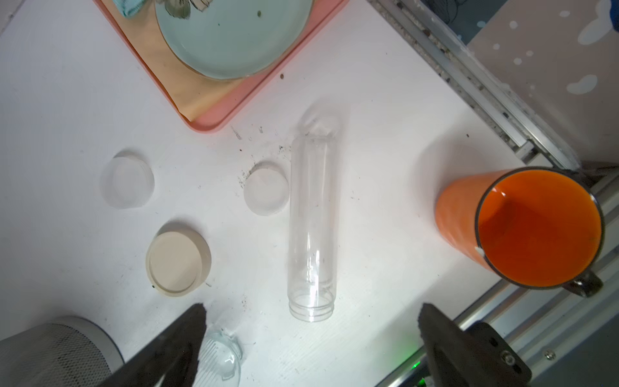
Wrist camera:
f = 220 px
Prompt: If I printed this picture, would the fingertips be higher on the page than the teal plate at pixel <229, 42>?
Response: no

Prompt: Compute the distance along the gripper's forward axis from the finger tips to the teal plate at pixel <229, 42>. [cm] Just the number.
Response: 25.1

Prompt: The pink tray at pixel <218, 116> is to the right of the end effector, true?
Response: no

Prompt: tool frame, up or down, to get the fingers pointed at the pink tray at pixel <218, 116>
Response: up

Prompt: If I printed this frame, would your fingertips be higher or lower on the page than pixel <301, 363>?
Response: higher

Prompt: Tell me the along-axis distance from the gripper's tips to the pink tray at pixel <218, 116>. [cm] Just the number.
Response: 22.7

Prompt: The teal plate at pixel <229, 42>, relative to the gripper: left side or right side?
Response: left

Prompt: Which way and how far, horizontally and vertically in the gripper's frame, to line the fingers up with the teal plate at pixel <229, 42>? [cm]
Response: left by 10.3 / up by 12.2

